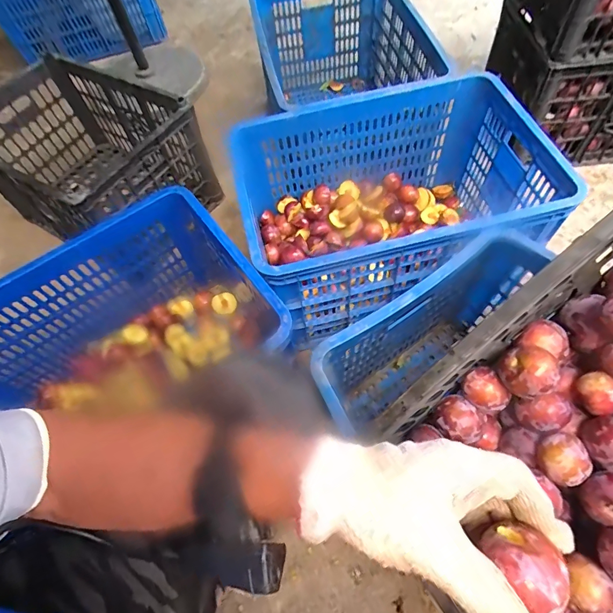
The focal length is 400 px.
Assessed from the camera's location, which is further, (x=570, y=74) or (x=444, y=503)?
(x=570, y=74)

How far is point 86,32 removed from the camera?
3.921 feet

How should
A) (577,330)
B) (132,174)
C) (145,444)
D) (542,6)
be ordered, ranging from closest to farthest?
(145,444)
(577,330)
(132,174)
(542,6)

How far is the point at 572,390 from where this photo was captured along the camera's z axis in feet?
1.438

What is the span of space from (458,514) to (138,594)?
27.4 cm

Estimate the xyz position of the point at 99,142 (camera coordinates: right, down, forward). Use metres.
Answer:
(-0.576, -0.455, 1.108)

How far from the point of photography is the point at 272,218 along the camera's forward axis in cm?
93.4

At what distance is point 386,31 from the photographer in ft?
3.990

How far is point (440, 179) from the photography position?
1016 millimetres

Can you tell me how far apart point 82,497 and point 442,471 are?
245mm

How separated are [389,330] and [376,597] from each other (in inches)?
17.21

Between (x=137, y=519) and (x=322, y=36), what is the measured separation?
138.6 centimetres

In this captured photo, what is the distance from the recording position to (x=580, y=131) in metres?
1.004

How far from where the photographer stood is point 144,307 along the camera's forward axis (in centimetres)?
83.7

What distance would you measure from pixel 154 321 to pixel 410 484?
0.745 m

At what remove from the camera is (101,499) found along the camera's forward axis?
28.1 cm

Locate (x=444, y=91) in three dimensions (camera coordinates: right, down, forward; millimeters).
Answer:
(288, -448, 832)

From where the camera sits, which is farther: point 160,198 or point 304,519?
point 160,198

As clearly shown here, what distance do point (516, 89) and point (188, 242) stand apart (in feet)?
3.186

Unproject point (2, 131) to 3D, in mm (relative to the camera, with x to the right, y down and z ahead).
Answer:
(-690, -398, 906)

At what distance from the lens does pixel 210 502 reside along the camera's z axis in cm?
27.8

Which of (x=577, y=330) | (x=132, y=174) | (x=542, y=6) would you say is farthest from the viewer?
(x=542, y=6)

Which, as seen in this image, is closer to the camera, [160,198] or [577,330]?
[577,330]
